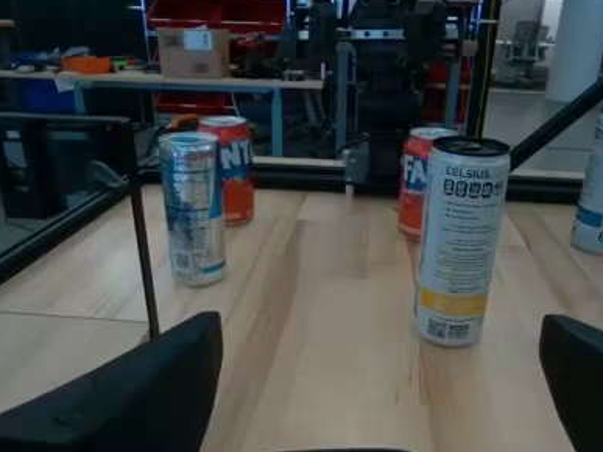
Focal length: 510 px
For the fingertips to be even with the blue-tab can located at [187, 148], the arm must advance 34.6 cm.
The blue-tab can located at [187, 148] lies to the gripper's left.
